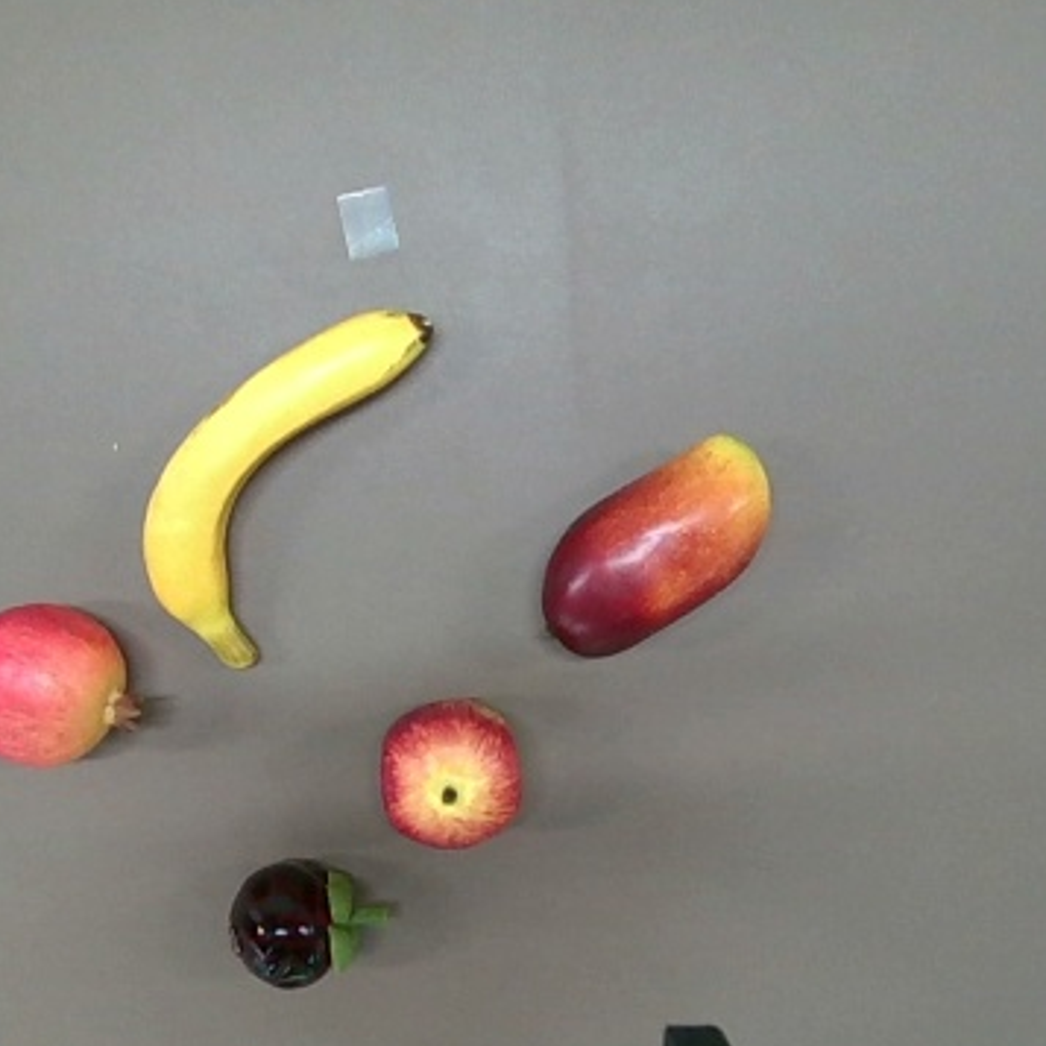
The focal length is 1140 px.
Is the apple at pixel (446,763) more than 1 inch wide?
Yes
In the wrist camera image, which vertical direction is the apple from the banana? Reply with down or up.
Down
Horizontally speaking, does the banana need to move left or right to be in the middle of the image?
Right
